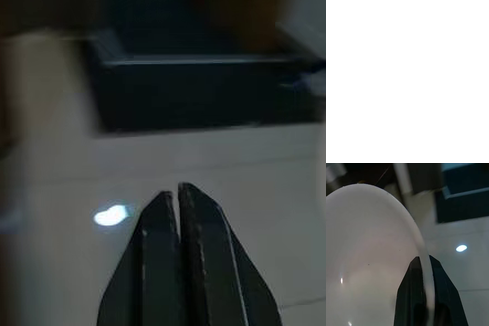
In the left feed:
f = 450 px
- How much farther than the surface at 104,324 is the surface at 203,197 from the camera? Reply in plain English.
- The surface at 203,197 sits 2.9 cm further back.
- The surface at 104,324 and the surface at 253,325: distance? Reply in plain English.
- I get 2.3 cm.
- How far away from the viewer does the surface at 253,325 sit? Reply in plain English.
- That's 7.3 cm.
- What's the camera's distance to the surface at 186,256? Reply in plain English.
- 8.4 cm from the camera.
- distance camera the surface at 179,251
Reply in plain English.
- Close to 8.4 cm.
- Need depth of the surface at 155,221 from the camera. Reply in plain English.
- About 9.1 cm from the camera.
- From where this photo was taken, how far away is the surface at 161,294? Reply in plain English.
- Somewhere near 7.2 cm.
